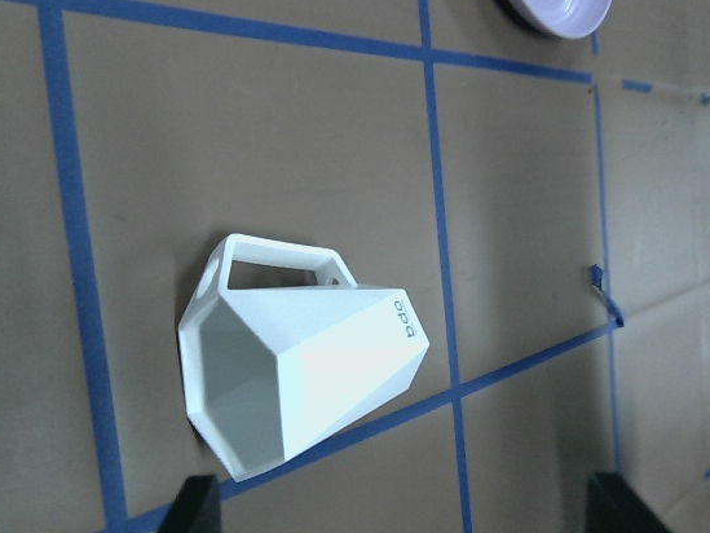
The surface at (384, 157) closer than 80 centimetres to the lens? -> Yes.
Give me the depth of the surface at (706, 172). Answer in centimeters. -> 76.5 centimetres.
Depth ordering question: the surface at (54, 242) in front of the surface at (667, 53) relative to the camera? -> Yes.
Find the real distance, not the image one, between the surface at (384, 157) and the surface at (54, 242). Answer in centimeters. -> 20.3 centimetres.
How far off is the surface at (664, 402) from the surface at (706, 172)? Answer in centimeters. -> 30.7 centimetres.
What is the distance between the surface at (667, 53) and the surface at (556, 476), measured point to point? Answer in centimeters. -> 49.1 centimetres.
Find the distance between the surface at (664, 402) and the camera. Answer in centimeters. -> 67.9 centimetres.
